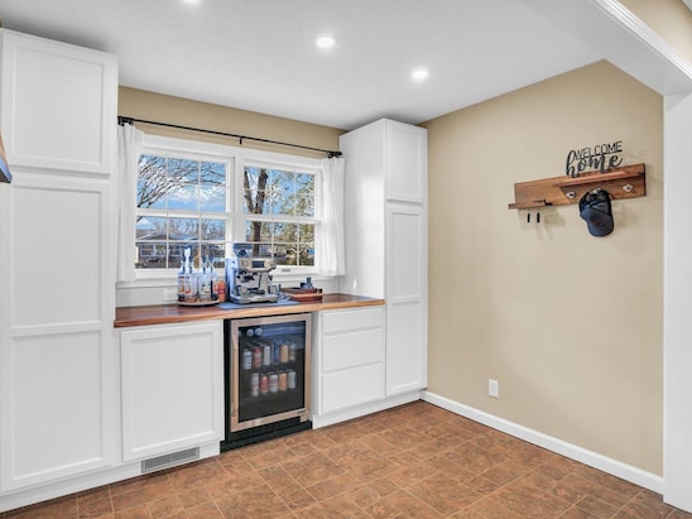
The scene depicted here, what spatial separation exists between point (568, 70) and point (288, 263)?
2620 mm

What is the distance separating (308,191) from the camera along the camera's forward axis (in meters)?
4.11

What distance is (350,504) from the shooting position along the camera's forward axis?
2.34 m

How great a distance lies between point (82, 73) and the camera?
2.33 m

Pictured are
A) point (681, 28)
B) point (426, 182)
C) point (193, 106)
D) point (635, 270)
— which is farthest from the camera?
point (426, 182)

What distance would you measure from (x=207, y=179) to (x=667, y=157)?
10.1 feet

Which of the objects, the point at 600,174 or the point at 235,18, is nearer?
the point at 235,18

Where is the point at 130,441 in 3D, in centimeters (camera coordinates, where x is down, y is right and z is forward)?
(108, -128, 248)

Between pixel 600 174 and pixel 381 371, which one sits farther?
pixel 381 371

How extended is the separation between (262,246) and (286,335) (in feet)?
3.10

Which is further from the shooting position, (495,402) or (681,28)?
(495,402)

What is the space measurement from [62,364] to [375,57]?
8.37 feet

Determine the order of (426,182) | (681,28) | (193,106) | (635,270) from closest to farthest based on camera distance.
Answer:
(681,28), (635,270), (193,106), (426,182)

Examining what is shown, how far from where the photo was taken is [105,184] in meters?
2.40

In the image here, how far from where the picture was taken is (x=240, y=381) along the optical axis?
303 cm

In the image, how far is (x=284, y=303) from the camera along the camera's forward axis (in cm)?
326

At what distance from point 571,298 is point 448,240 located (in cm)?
112

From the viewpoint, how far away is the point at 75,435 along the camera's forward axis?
2.29 m

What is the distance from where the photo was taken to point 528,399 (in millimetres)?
3186

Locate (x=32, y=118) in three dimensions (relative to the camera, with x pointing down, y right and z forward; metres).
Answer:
(-0.75, -1.66, 2.19)

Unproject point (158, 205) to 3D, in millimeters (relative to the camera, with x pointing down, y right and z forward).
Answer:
(-427, -1477, 3295)

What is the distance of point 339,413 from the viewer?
3.47 metres

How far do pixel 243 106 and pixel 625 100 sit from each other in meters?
2.69
